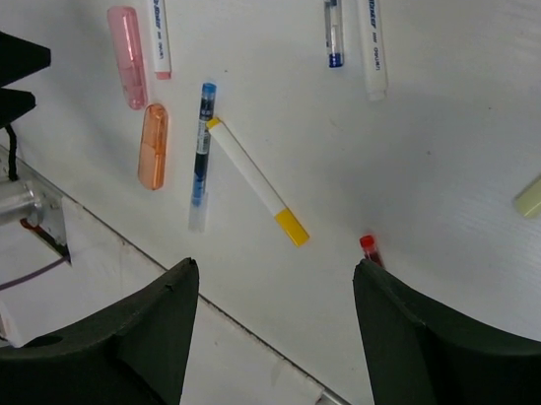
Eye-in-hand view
<question>Along the viewing direction, how far away is the white pen at x=371, y=29? (in mm) No need to be exact. Tell me briefly.</question>
<answer>Looks like 214mm.</answer>
<question>Let me know the depth of the blue pen at x=201, y=152. (in mm) No need to be exact. Tell me briefly.</question>
<answer>Looks like 328mm.</answer>
<question>What is the depth value of the yellow-tipped pen at x=261, y=183? (in mm) No need to be exact. Tell me briefly.</question>
<answer>About 306mm.</answer>
<question>Is the spot at pixel x=296, y=50 located more distant from the camera compared to the spot at pixel x=188, y=113?</question>
<answer>no</answer>
<question>Which has more distance from the camera: the spot at pixel x=499, y=49 or the spot at pixel x=148, y=184? Tell me briefly.</question>
<answer>Farther: the spot at pixel x=148, y=184</answer>
<question>The spot at pixel x=250, y=152 is it farther from camera than the spot at pixel x=234, y=306?</question>
<answer>no</answer>
<question>Please report the distance between the lens and the spot at pixel x=333, y=348. (in mm) No need to be exact. Tell me briefly.</question>
<answer>Maybe 325mm.</answer>
<question>How much is the distance from the spot at pixel x=234, y=306 to the spot at pixel x=148, y=184? (in mm) No need to be exact. Tell me briefly.</question>
<answer>roughly 148mm</answer>
